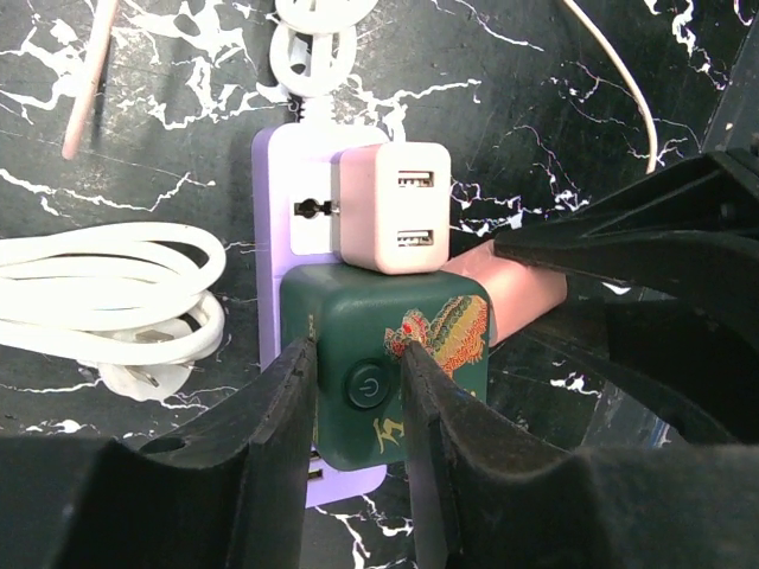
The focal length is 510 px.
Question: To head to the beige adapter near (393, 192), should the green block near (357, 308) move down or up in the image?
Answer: up

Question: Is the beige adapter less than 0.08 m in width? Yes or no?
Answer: Yes

